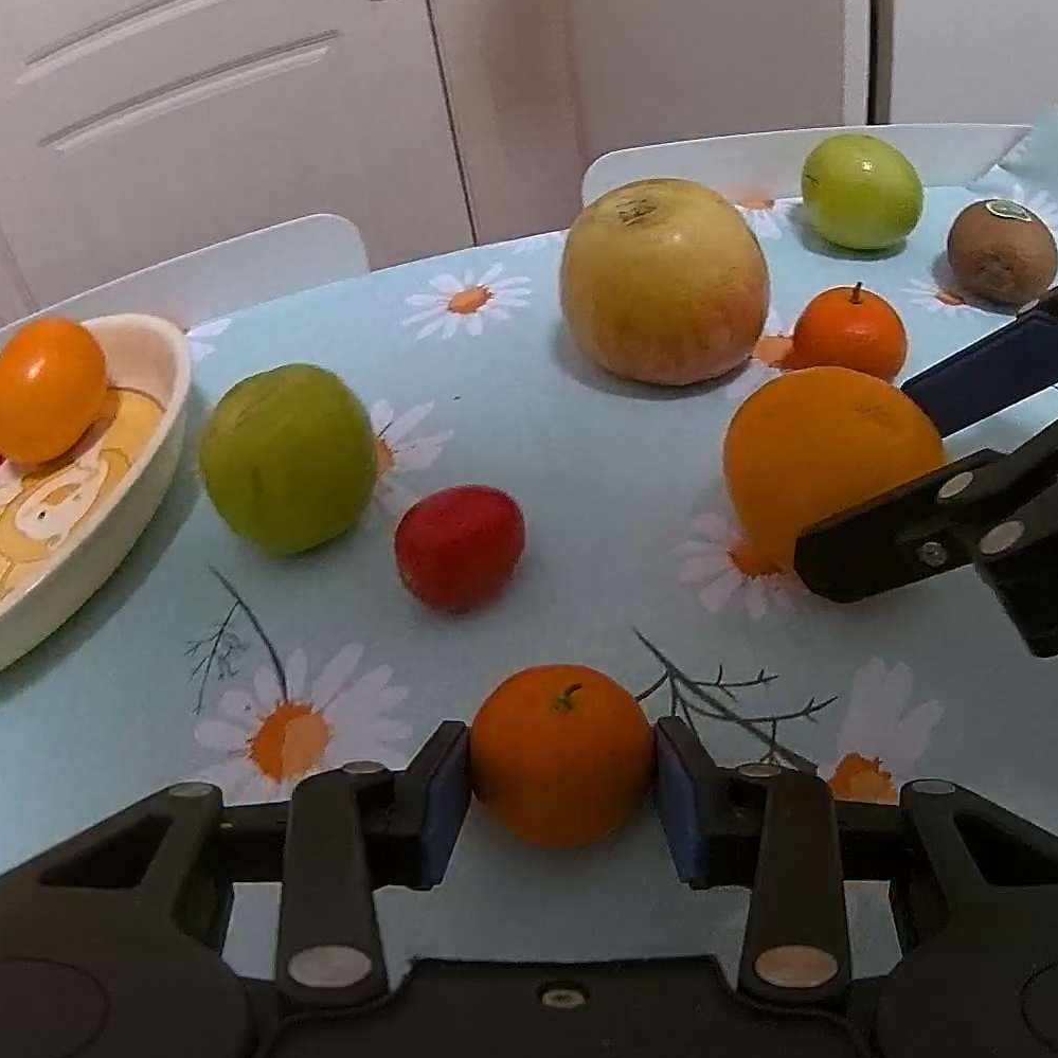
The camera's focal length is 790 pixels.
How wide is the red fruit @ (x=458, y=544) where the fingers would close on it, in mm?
To fit around the red fruit @ (x=458, y=544), the fingers should spread 33 millimetres.

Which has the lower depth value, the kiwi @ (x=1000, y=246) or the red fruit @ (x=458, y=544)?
Depth-wise, of the kiwi @ (x=1000, y=246) and the red fruit @ (x=458, y=544), the nearer is the red fruit.

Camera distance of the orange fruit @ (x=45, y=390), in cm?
The camera sees the orange fruit @ (x=45, y=390) at a depth of 24.6 centimetres.

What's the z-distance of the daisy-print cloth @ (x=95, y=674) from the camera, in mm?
The daisy-print cloth @ (x=95, y=674) is at a depth of 206 millimetres.

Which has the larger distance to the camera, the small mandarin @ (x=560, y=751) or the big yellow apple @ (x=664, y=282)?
Between the small mandarin @ (x=560, y=751) and the big yellow apple @ (x=664, y=282), the one lying at greater depth is the big yellow apple.

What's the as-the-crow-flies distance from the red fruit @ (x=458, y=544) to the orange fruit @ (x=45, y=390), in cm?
Straight-line distance, the red fruit @ (x=458, y=544) to the orange fruit @ (x=45, y=390): 18.8 centimetres.

